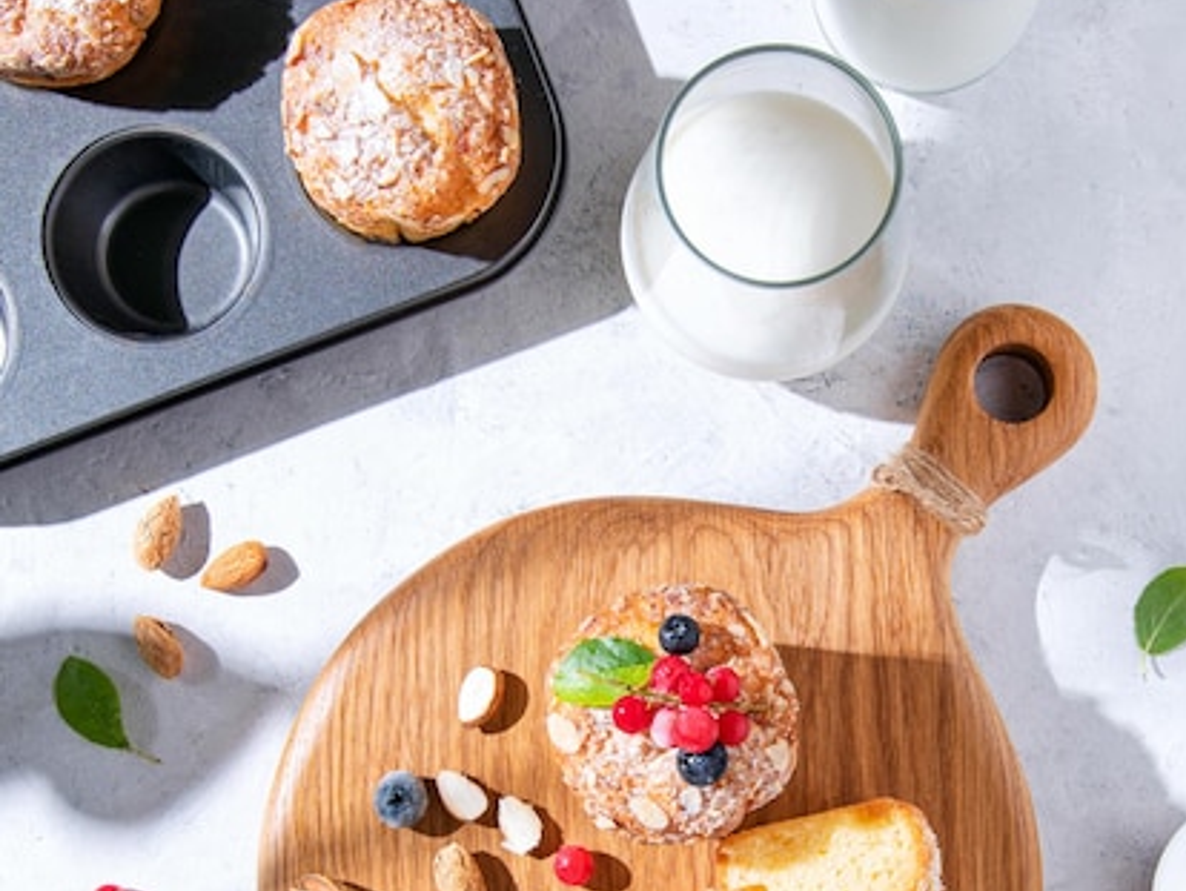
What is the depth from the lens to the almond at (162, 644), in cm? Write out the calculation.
Edges: (144, 616), (176, 679)
True size across the view ≈ 2.4 cm
Apparent size = √((176 - 144)² + (679 - 616)²) = 71 px
Focal length ≈ 1940 px
Depth = focal length · true size / apparent size = 1940 · 2.4 / 71 = 65.6 cm
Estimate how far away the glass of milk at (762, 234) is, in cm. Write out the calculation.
Edges: (762, 45), (762, 382)
True size across the view ≈ 10.2 cm
Apparent size = 382 - 45 = 337 px
Depth = focal length · true size / apparent size = 1940 · 10.2 / 337 = 58.7 cm
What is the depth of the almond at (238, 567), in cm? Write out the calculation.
Edges: (207, 590), (264, 545)
True size across the view ≈ 2.5 cm
Apparent size = √((264 - 207)² + (590 - 545)²) = 73 px
Depth = focal length · true size / apparent size = 1940 · 2.5 / 73 = 66.4 cm
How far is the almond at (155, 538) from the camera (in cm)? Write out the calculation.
Edges: (173, 495), (146, 571)
True size across the view ≈ 2.7 cm
Apparent size = √((173 - 146)² + (571 - 495)²) = 81 px
Depth = focal length · true size / apparent size = 1940 · 2.7 / 81 = 64.7 cm
